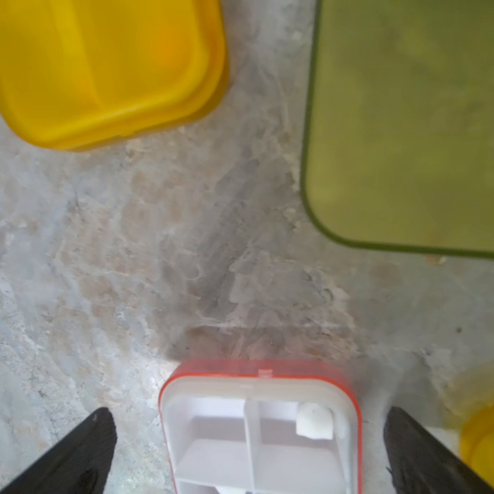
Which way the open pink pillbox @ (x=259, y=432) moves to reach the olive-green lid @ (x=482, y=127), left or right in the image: right.
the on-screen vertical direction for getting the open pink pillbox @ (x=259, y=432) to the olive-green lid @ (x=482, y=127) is up
